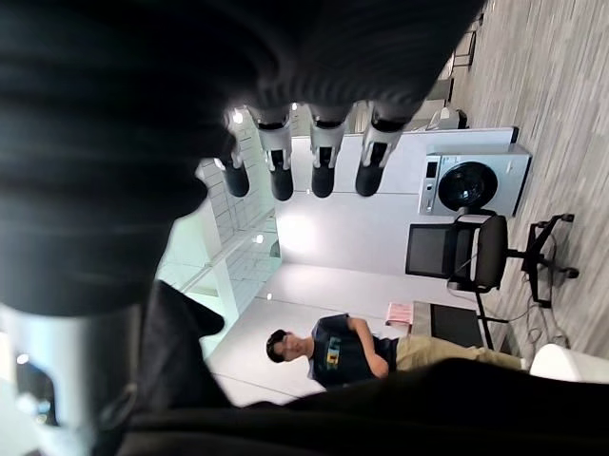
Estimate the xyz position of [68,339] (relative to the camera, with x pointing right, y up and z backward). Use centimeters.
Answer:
(-5.2, -2.3, -7.1)

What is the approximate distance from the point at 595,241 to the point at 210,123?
1970 mm

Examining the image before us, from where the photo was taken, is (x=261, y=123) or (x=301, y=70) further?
(x=261, y=123)

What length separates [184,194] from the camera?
0.224 ft

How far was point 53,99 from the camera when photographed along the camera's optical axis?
0.05 meters

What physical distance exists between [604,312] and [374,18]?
1.87 metres

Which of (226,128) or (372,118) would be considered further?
(372,118)

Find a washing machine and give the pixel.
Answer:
(471, 183)

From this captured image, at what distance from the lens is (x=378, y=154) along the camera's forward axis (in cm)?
15.2

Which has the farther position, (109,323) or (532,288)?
(532,288)

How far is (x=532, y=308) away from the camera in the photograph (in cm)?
192.2

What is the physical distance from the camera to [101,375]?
0.258 ft

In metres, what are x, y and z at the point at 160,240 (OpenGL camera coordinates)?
(-0.031, 0.000, -0.072)

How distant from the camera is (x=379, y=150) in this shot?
0.15 meters

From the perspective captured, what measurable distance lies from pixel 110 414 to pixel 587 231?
205.1 centimetres

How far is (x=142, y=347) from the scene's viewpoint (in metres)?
0.10

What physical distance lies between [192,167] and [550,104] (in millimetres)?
2612

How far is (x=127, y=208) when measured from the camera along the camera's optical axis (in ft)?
0.20
